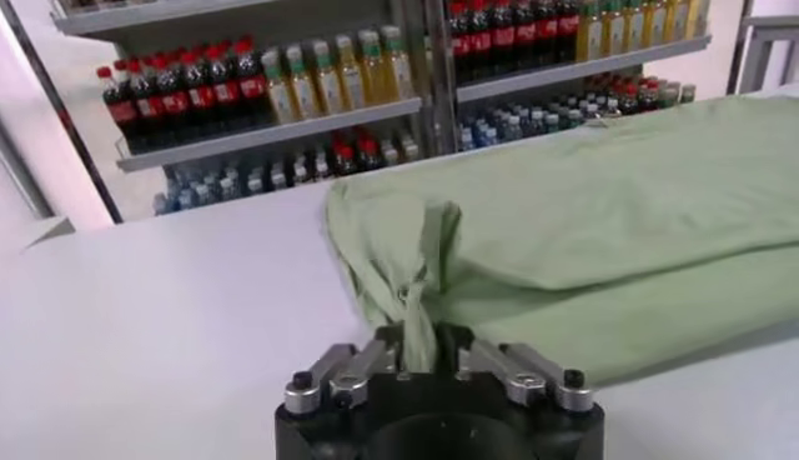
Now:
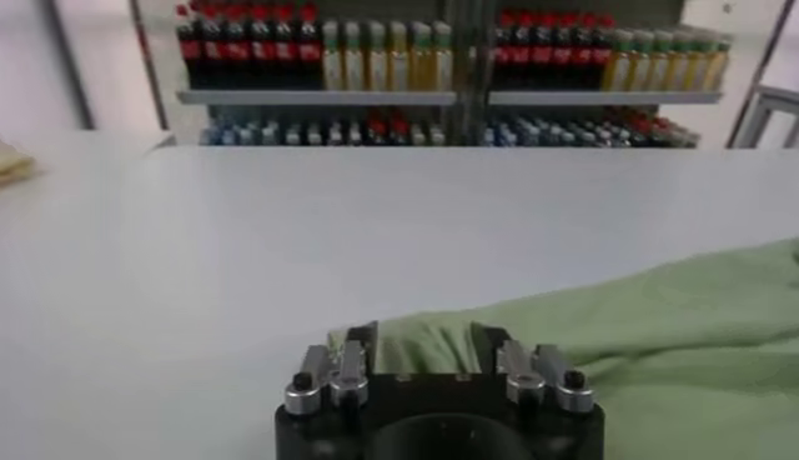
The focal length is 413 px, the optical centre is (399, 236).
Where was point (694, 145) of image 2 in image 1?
[691, 99]
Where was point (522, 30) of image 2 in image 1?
[478, 15]
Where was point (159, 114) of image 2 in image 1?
[98, 190]
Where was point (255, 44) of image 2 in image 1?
[191, 91]
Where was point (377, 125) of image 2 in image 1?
[344, 150]
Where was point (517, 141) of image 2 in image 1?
[498, 135]
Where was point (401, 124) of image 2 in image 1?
[369, 143]
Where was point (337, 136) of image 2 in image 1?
[302, 172]
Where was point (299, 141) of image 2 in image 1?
[261, 187]
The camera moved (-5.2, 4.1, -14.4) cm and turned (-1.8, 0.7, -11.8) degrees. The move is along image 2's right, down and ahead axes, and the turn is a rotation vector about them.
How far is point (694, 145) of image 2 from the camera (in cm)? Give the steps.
Same point in image 1: (691, 99)
Lens distortion: small
Without the rotation = (691, 99) rotated by (1.8, -0.7, 11.8) degrees = (709, 148)
Shift in x = 709 - 694 = 15 px
Pixels from centre = 709 - 399 = 310 px
Depth = (focal length · move right - pixels from centre · move ahead) / shift = (413 · (-5.2) - 310 · (-14.4)) / 15 = (-2147.6 - (-4464)) / 15 = 2316.4 / 15 = 154.4 cm
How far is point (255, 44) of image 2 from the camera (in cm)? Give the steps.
Same point in image 1: (191, 91)
Lens distortion: small
Without the rotation = (191, 91) rotated by (1.8, -0.7, 11.8) degrees = (218, 34)
Shift in x = 218 - 255 = -37 px
Pixels from centre = 218 - 399 = -181 px
Depth = (focal length · move right - pixels from centre · move ahead) / shift = (413 · (-5.2) - (-181) · (-14.4)) / (-37) = (-2147.6 - 2606.4) / (-37) = -4754 / (-37) = 128.5 cm
